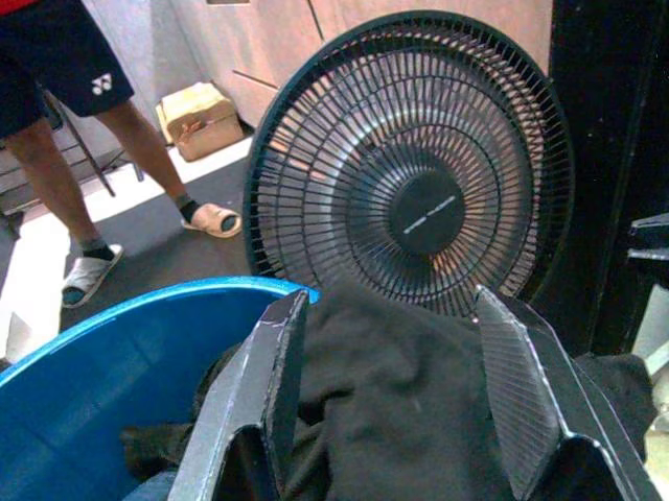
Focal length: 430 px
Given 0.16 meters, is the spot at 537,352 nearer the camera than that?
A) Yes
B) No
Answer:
A
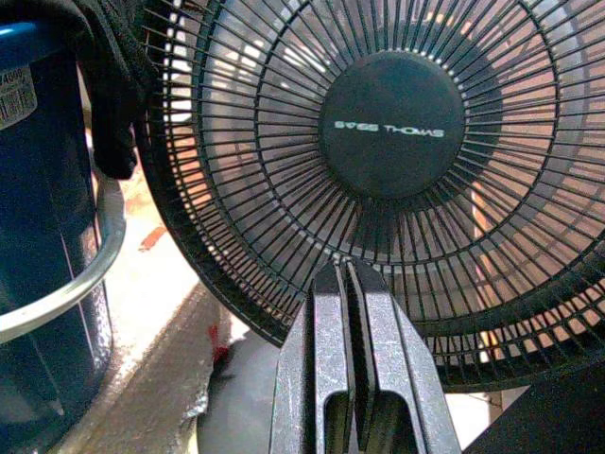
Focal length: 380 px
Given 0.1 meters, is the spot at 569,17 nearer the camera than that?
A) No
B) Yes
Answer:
A
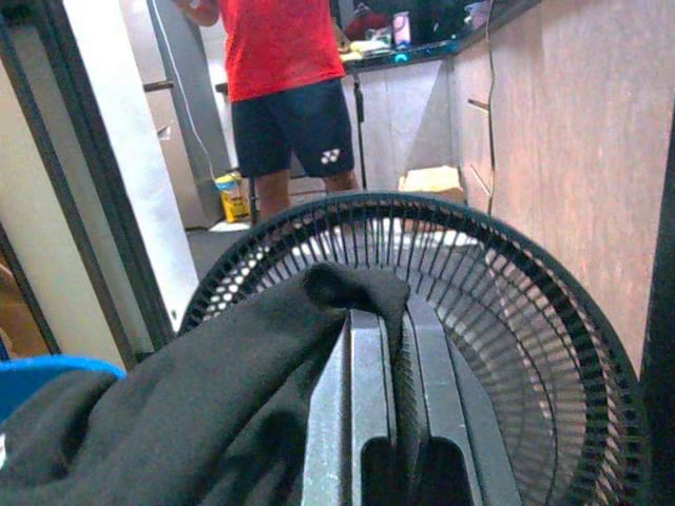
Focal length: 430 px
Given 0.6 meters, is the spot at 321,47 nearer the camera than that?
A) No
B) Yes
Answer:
A
